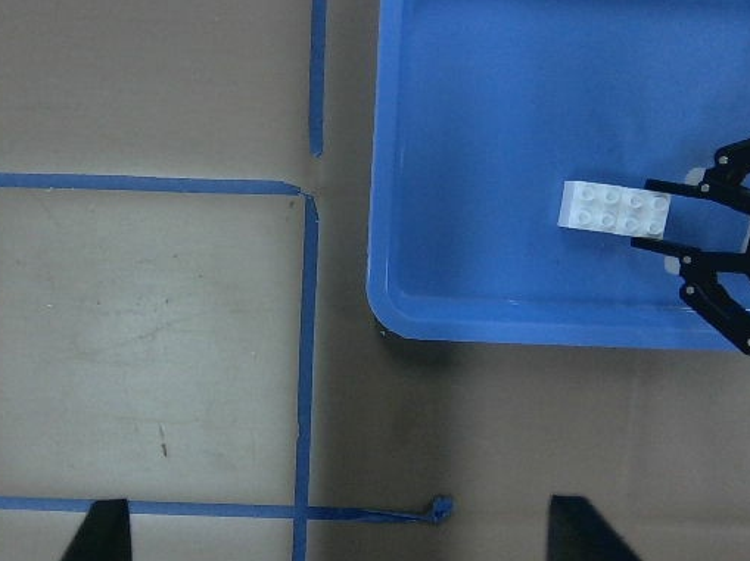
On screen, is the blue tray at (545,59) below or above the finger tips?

above

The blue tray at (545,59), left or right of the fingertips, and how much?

right: 163 millimeters

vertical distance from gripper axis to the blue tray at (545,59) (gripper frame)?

up: 162 millimeters

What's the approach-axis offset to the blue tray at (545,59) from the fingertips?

roughly 325 millimeters

